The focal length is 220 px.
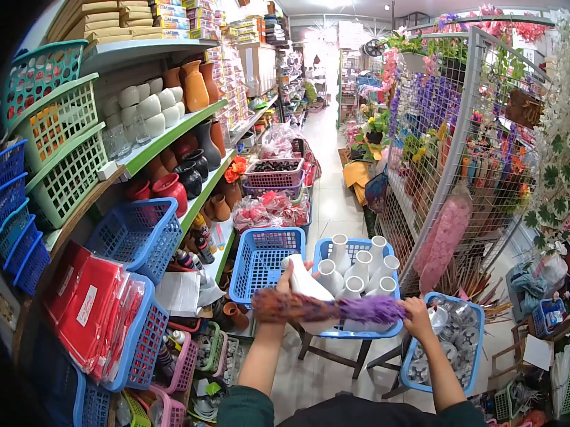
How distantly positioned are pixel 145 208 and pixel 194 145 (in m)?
0.513

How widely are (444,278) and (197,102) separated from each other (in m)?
1.688

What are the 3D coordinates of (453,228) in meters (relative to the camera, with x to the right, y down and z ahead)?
(0.702, 0.066, 0.716)

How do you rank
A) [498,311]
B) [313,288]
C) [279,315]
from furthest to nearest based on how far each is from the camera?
[498,311]
[313,288]
[279,315]

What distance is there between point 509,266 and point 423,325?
2.246 metres

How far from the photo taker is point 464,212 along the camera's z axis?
67.5cm

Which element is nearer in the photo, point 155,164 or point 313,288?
point 313,288

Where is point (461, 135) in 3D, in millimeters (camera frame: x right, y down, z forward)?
(644, -293, 571)

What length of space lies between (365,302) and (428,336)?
0.187m

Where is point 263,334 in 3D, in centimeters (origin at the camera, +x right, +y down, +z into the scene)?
(-5.4, 27.2, 43.8)

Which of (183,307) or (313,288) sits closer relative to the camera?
(313,288)

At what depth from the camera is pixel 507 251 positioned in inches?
52.85

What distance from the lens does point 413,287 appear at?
127.6cm

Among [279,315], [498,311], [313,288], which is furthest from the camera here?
[498,311]

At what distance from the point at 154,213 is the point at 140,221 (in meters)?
0.094

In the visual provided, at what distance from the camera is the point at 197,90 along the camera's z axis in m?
0.917

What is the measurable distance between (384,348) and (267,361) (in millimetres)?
1301

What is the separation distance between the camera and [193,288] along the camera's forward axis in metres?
0.790

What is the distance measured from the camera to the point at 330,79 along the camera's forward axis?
559.9cm

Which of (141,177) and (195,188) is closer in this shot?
(141,177)

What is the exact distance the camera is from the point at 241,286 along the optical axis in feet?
3.016

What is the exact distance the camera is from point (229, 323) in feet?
4.148

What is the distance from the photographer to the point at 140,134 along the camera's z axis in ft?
2.080
